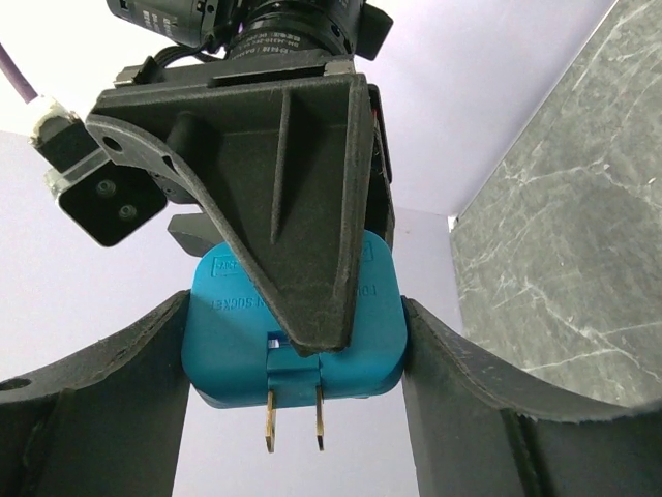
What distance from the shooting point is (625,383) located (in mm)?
476

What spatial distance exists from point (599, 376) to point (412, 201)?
0.547m

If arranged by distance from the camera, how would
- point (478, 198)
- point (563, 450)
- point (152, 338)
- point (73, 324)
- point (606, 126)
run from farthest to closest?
point (478, 198) → point (73, 324) → point (606, 126) → point (152, 338) → point (563, 450)

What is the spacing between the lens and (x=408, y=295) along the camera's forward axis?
86.5 centimetres

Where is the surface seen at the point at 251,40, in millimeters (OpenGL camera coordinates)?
(-33, 87, -186)

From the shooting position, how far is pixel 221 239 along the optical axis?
7.56 inches

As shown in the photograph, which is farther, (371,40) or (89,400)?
(371,40)

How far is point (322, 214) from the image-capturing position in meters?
0.125

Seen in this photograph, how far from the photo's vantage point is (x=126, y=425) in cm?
8.4

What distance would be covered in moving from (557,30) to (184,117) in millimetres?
717

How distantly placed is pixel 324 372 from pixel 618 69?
63.8 cm

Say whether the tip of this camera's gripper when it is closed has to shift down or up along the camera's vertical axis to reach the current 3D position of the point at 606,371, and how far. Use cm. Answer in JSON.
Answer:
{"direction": "down", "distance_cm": 11.9}

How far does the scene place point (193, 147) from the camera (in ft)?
0.477

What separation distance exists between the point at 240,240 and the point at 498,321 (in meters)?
0.686

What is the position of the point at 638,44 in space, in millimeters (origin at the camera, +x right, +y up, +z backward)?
(373, 248, -547)

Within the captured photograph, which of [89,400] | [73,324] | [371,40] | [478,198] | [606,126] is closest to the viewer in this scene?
[89,400]

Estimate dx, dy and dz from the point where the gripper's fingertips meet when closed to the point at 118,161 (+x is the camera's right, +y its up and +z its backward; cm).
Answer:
(-7.4, 5.3, -2.5)

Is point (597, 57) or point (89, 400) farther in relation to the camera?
point (597, 57)

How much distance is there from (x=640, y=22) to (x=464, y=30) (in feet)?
0.745

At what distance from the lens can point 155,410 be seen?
0.325 ft

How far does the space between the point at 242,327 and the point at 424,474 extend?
0.060 m

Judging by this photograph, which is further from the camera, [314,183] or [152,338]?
[314,183]

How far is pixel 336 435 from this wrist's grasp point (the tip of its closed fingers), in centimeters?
58.4

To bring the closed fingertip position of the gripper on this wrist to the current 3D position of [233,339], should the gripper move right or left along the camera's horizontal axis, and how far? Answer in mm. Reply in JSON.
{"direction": "left", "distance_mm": 18}

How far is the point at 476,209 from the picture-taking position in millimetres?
873

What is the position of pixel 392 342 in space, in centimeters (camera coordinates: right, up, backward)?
(1.7, -2.5, -12.1)

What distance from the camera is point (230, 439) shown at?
62.9 cm
